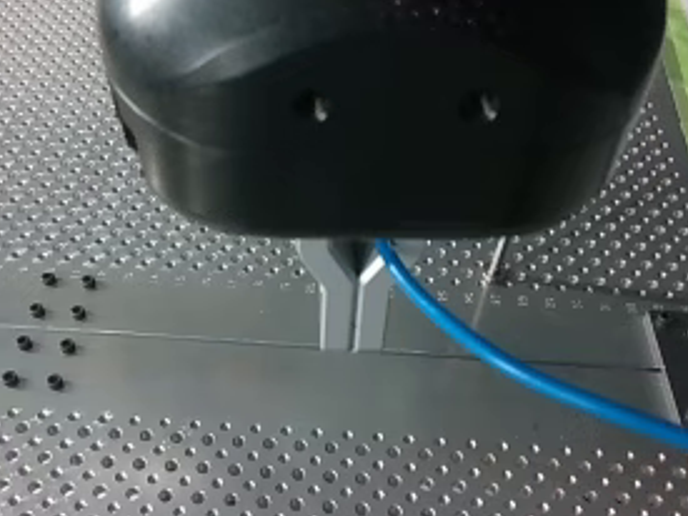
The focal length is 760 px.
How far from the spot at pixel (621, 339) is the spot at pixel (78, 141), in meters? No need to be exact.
It's about 0.48 m.

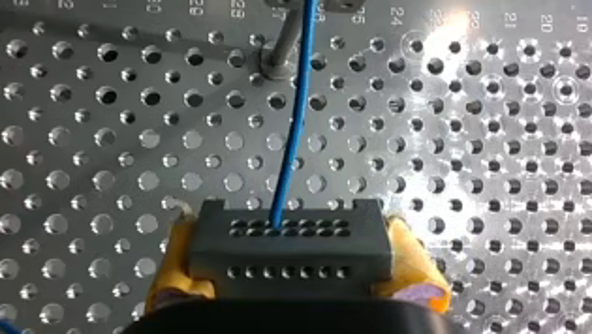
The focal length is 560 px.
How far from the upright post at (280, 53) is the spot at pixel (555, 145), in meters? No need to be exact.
It's about 0.15 m.

